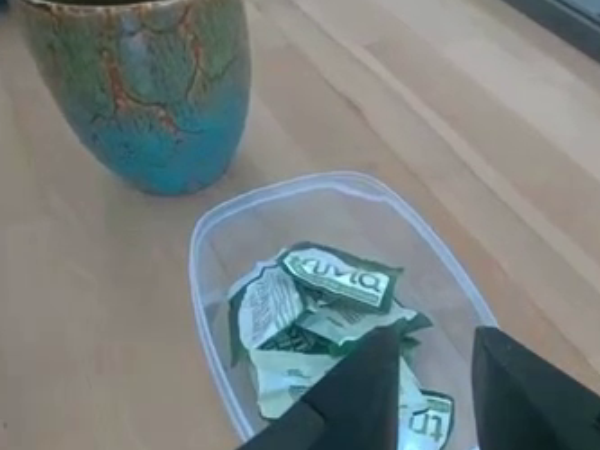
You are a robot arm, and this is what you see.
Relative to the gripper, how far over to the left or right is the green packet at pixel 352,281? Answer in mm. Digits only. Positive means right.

-24

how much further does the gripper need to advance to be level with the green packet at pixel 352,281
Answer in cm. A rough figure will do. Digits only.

14

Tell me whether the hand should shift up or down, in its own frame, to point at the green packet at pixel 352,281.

down

